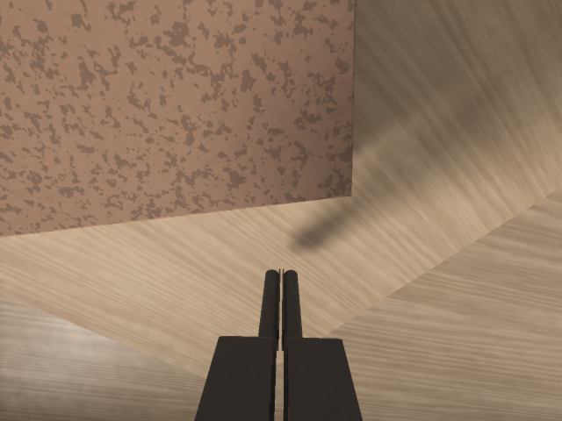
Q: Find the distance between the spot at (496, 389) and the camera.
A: Approximately 6.9 in.
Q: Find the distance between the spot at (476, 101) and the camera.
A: Approximately 3.1 in.
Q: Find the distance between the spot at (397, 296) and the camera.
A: Approximately 4.9 in.
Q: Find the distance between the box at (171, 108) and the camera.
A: Approximately 2.1 in.
